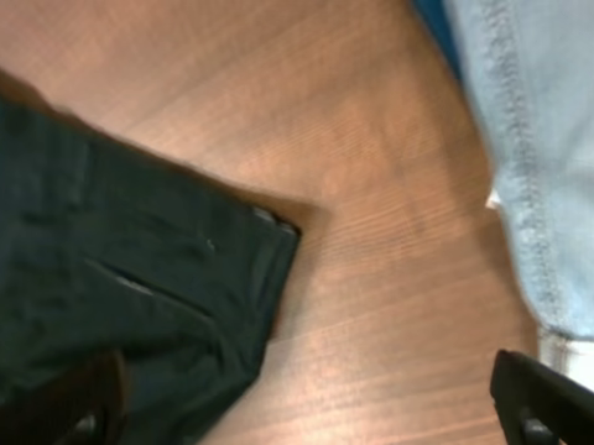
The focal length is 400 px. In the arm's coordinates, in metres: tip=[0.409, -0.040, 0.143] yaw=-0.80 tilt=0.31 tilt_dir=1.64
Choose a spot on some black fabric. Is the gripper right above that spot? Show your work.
Black fabric: at (97, 255)
Going straight down, the gripper lands at: (379, 222)
Offset right in the picture ≈ -0.209 m
Offset up in the picture ≈ -0.038 m
Picture right, in the arm's axes = (cos(yaw), sin(yaw)) = (cos(-0.80), sin(-0.80)) = (0.697, -0.717)
Picture up, in the arm's axes = (-sin(yaw), cos(yaw)) = (0.717, 0.697)
Move = offset right × picture right + offset up × picture up = -0.209 × (0.697, -0.717) + (-0.038) × (0.717, 0.697) = (-0.173, 0.123) m
Target = tip + move = (0.409, -0.040) + (-0.173, 0.123) = (0.236, 0.083) m
Length of the move = √((-0.173)² + 0.123²) = 0.212 m
Lined up (within 0.02 m)? 0.212 ≥ 0.02, so no
